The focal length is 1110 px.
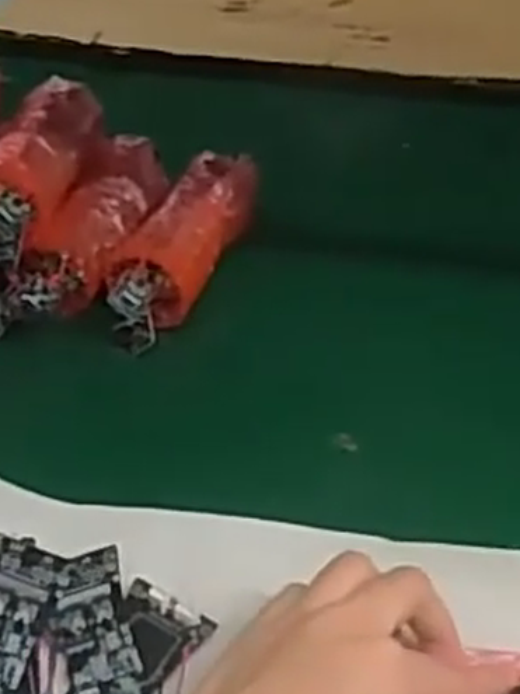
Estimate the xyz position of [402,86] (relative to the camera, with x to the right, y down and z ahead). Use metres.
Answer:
(0.091, -0.165, 0.713)

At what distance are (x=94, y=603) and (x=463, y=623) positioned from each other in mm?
134

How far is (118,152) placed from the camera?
1.900 feet

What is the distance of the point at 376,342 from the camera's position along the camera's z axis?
0.64 meters

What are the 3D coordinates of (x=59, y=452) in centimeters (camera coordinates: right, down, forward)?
(-10.5, 5.5, 57.4)

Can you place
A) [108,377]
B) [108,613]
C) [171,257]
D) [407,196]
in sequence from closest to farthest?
[108,613]
[171,257]
[108,377]
[407,196]

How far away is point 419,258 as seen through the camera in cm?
64.5

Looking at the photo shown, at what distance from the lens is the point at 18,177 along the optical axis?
1.645 ft

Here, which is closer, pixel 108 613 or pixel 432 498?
pixel 108 613

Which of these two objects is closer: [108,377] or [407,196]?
[108,377]

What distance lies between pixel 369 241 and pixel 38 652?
1.141ft

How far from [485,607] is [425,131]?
0.36 meters

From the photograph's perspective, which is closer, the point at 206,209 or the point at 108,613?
the point at 108,613

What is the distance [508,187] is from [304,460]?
201 millimetres

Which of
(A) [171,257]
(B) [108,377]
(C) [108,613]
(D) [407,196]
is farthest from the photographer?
(D) [407,196]

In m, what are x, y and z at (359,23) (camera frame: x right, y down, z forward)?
(0.069, -0.224, 0.781)

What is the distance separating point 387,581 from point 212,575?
77 mm

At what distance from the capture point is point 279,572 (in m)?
0.41

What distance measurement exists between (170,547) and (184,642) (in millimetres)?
41

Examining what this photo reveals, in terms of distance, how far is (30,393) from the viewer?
0.57 metres

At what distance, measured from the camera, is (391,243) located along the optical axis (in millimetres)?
646

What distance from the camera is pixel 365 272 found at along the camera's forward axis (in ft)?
2.10

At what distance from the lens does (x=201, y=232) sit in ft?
1.76
